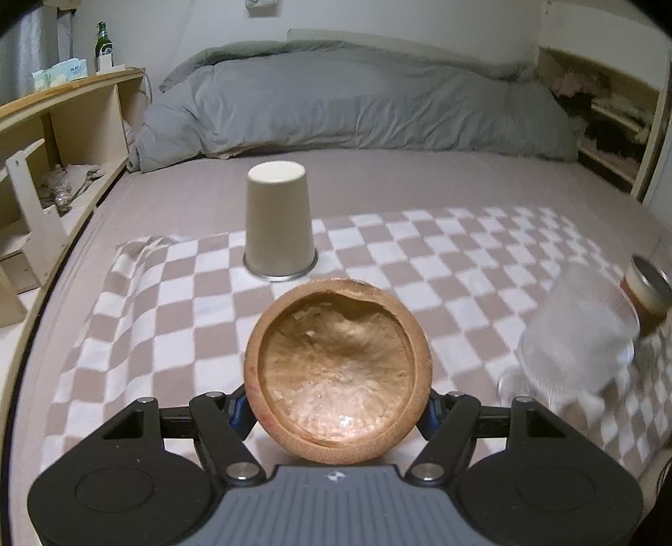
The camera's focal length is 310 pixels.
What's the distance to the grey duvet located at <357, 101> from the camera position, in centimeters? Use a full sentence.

The camera is separated from the grey duvet located at <357, 101> by 81.9 centimeters.

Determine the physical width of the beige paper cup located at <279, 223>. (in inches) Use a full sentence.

A grasp on the beige paper cup located at <279, 223> requires a jaw opening of about 2.6 inches.

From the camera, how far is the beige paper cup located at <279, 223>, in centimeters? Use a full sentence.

The beige paper cup located at <279, 223> sits 28.9 centimeters from the camera.

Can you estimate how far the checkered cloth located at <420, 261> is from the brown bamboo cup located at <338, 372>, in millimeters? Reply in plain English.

Straight-line distance, the brown bamboo cup located at <338, 372> to the checkered cloth located at <420, 261>: 269 millimeters.

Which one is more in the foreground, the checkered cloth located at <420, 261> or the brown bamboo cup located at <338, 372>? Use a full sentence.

From the camera's viewpoint, the closer of the checkered cloth located at <420, 261> and the brown bamboo cup located at <338, 372> is the brown bamboo cup.

